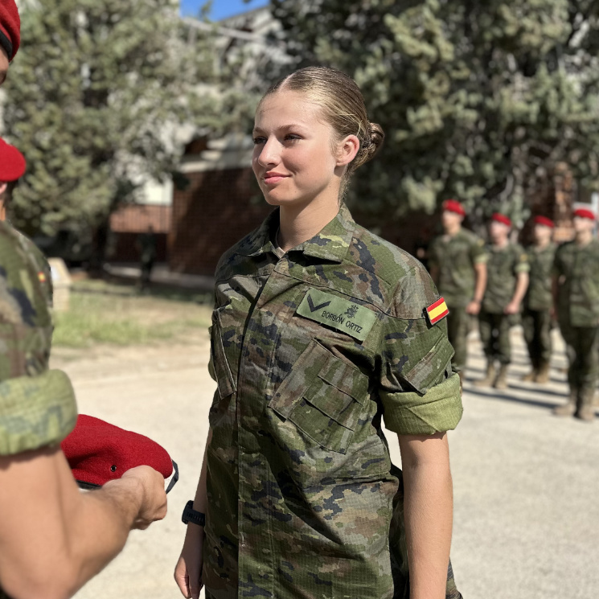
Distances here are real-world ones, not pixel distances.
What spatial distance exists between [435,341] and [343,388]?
8.9 inches

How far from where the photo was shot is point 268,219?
179 cm

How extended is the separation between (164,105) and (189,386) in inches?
513

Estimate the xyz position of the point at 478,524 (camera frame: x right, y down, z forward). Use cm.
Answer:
(108, 136, 430)

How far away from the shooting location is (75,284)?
18797 millimetres

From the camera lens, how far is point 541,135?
11656 mm

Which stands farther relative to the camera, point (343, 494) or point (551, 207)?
point (551, 207)

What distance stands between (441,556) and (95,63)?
18743mm

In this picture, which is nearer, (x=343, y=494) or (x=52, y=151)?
(x=343, y=494)

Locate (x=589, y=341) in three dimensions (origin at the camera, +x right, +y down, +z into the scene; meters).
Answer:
(2.91, 0.42, 7.13)

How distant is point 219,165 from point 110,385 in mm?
13765

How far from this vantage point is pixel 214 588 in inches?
66.9

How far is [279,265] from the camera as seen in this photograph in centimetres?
161

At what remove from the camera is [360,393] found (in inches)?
60.6

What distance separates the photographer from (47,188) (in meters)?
17.8

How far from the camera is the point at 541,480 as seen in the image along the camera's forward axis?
5141 millimetres

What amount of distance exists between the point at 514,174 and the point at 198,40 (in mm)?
10706

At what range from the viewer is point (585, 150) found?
1186 centimetres

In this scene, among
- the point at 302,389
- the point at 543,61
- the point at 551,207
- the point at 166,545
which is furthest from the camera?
the point at 551,207

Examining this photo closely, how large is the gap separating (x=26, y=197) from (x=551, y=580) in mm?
16781

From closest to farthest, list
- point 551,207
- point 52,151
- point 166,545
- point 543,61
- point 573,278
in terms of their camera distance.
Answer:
point 166,545 < point 573,278 < point 543,61 < point 551,207 < point 52,151

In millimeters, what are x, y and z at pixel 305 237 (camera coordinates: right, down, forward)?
(15, -145, 1673)

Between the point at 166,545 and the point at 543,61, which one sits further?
the point at 543,61
